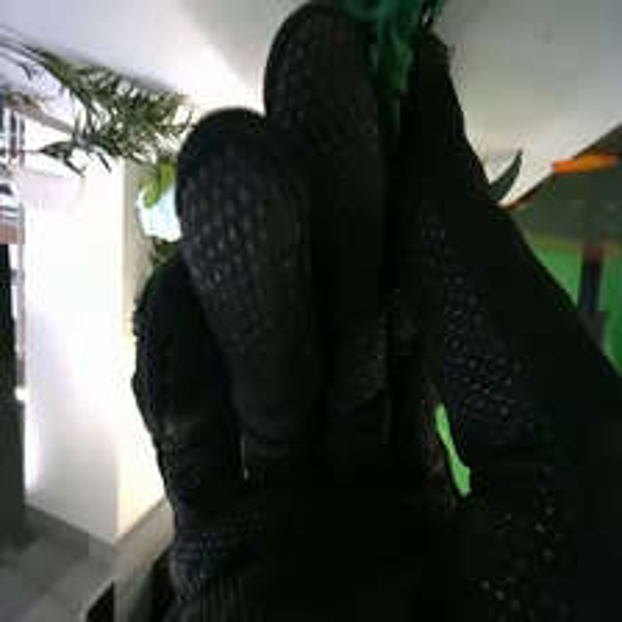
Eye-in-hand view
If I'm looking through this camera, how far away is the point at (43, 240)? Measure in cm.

290.2 cm

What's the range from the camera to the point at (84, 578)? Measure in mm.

2704 mm

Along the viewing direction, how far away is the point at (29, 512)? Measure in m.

3.054 m

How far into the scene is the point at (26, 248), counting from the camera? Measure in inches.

116.3 in

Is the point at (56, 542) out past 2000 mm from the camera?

Yep

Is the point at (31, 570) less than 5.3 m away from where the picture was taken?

Yep

